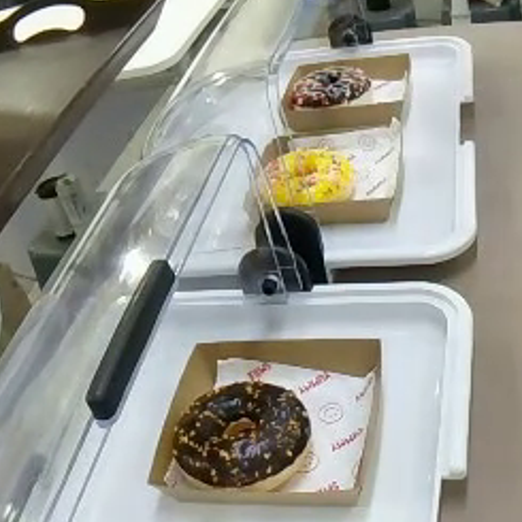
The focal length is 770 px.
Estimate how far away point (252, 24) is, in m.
0.64
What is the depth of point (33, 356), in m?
0.38
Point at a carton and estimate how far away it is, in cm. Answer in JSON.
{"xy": [384, 69], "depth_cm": 90.4}
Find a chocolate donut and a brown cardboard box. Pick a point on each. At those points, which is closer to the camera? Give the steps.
Chocolate donut: pixel (241, 437), depth ≈ 50.6 cm
Brown cardboard box: pixel (331, 356), depth ≈ 55.9 cm
Compare the depths: 50.6 < 55.9
Closer to the camera: chocolate donut
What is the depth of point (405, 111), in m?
0.83
